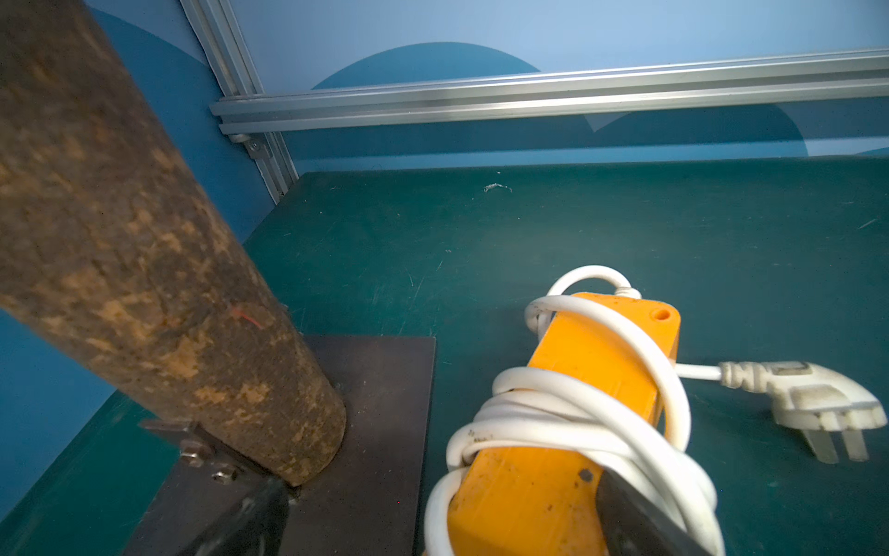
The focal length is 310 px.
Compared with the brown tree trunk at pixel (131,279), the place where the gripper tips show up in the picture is lower.
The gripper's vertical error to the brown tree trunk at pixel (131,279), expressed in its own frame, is 5.9 cm up.
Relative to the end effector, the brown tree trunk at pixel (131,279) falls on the left.
